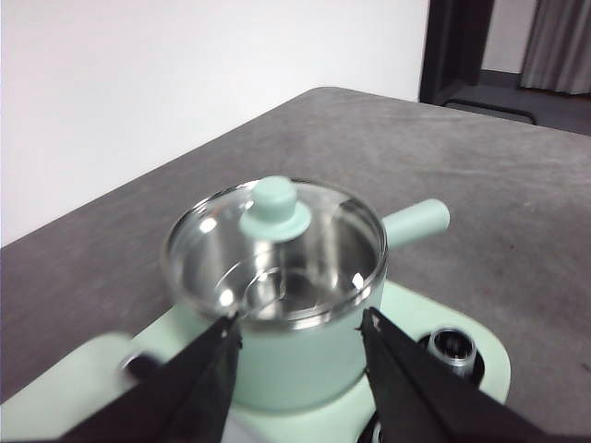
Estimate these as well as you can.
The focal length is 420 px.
- I'm curious how long the lid is. Answer in m.
- 0.16 m.
- How far is the lid from me, looking through this camera? Answer in m.
- 0.28 m.
